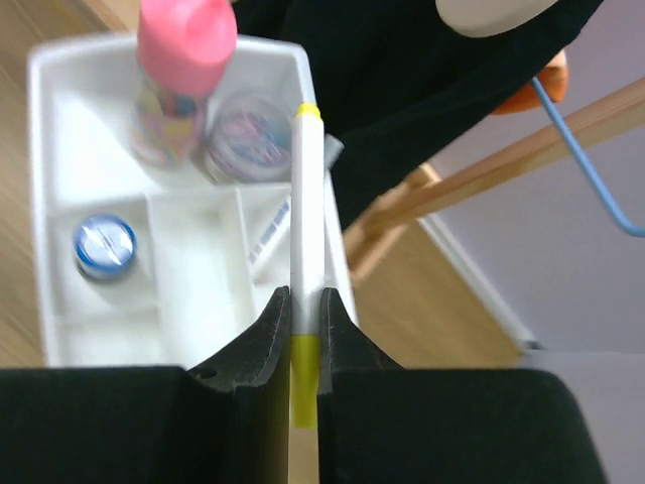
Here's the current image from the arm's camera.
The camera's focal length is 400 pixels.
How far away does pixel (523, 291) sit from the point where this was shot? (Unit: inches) Roughly 25.3 inches from the viewpoint.
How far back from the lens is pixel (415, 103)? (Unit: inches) Close to 8.7 inches.
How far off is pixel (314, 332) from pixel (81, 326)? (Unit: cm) Estimated: 20.3 centimetres.
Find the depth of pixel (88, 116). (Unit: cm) About 26.2 centimetres from the camera.
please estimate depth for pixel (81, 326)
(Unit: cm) Pixel (81, 326) sits about 23.8 centimetres away.
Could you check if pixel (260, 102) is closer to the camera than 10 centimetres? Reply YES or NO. NO.
